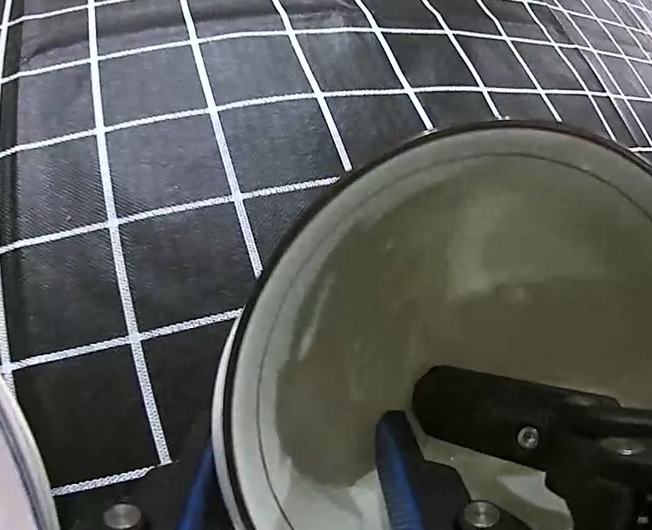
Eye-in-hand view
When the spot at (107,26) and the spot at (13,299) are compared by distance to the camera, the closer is the spot at (13,299).
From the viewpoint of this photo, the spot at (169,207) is 18 centimetres away.
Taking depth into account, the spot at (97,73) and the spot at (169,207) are 8 centimetres apart.
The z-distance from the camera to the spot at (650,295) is 9 centimetres.
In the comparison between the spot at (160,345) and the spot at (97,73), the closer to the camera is the spot at (160,345).
